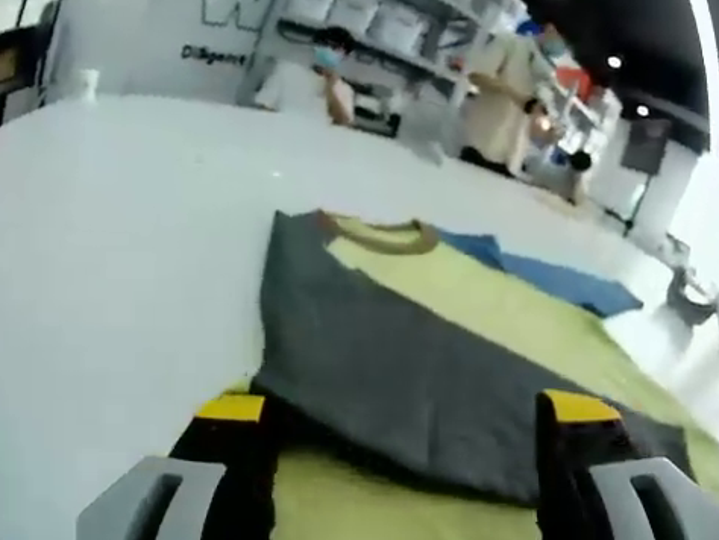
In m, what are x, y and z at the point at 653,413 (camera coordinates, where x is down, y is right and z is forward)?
(0.130, 0.243, 0.169)

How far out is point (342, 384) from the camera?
0.473 ft

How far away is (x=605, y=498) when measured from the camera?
0.134 feet

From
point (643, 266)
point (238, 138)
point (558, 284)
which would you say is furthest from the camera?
point (643, 266)

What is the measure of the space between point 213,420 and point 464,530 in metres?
0.103

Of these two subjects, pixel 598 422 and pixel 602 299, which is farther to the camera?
pixel 602 299

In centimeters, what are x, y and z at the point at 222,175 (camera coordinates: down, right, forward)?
(-10.5, -15.9, 33.5)

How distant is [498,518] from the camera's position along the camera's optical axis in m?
0.099

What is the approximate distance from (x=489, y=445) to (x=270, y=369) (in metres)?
0.109

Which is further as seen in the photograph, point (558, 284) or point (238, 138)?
point (238, 138)

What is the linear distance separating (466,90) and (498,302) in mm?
2512

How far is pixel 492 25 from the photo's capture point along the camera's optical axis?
189.9cm

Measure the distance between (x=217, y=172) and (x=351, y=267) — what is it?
0.217 m

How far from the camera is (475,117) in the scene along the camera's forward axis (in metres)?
1.347

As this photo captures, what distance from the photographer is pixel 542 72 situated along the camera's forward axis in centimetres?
114.2

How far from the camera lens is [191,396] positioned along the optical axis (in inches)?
4.68

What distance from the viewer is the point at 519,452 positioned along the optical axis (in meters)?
0.130

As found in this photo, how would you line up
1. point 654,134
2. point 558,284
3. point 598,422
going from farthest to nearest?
point 654,134
point 558,284
point 598,422

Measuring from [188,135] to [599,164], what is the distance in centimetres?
515.7

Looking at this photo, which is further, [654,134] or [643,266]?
[654,134]

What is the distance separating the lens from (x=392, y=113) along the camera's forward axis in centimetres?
229.9

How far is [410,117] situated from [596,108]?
10.366ft

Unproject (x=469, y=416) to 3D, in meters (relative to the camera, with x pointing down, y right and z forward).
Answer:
(0.076, 0.054, 0.147)
